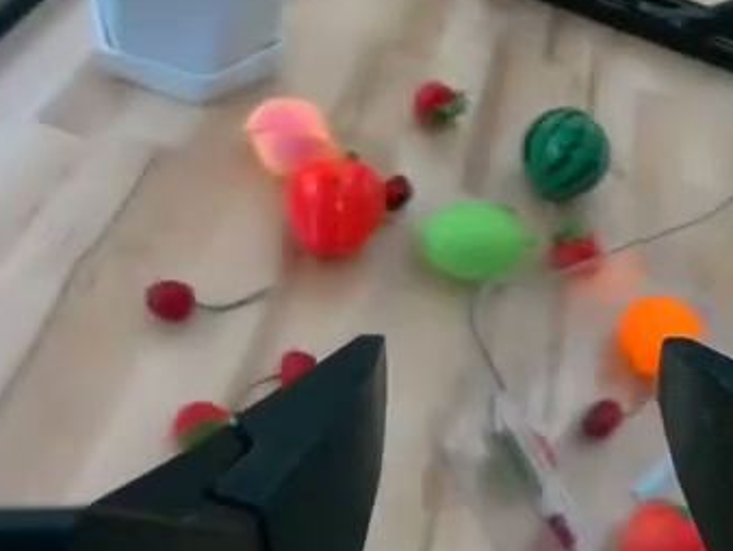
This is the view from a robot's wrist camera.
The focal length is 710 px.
Q1. What depth would a depth sensor at the camera report for the strawberry at (x=439, y=103) in mm?
A1. 508 mm

Q2. How far does the strawberry at (x=439, y=103) sit to either side of the jaws in mm?
A2. Left: 28 mm

Q3. What's the depth to the small red cherry at (x=168, y=291) in mm?
A3. 360 mm

Q4. Checking alignment with the small red cherry at (x=168, y=291): does the arm go left or right?
A4. Left

